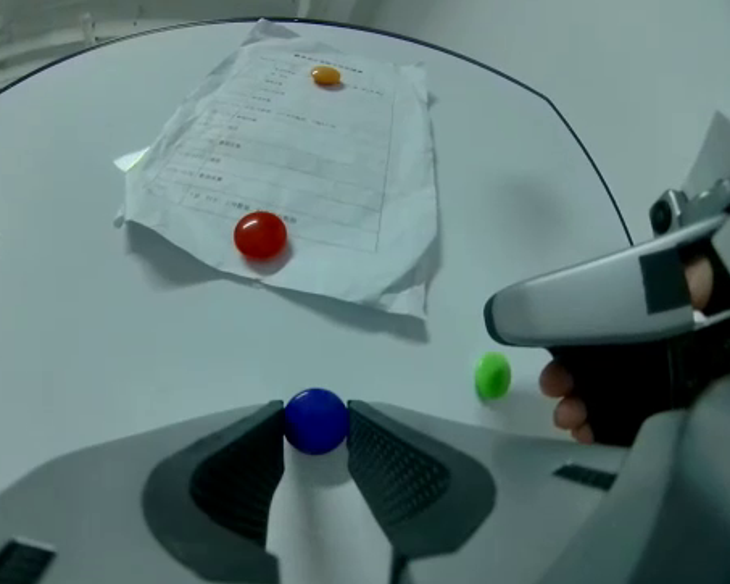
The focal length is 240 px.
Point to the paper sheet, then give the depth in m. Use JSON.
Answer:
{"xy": [295, 175], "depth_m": 0.144}

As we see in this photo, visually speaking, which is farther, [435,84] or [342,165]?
[435,84]

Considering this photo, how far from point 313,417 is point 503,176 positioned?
10.36 inches

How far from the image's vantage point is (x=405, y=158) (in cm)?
17.6

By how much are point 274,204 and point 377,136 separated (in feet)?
0.35

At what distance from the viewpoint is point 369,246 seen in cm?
14.3

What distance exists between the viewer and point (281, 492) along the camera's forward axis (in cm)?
9.6

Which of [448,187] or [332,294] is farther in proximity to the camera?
[448,187]

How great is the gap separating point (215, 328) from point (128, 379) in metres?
0.06

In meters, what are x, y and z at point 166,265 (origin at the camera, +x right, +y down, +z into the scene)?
(-0.107, -0.014, 0.104)

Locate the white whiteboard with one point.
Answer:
[37,352]

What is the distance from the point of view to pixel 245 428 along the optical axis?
69mm

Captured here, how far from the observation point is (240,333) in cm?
11.0

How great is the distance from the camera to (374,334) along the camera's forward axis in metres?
0.13

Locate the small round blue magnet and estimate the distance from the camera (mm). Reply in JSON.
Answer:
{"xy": [316, 417], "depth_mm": 100}

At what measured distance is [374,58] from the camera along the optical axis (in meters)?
0.23

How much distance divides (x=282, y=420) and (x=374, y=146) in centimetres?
19.1

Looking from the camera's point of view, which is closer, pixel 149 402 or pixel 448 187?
pixel 149 402

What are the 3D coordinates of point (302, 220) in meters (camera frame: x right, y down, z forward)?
(-0.036, -0.043, 0.137)

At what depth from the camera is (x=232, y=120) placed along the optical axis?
141 millimetres
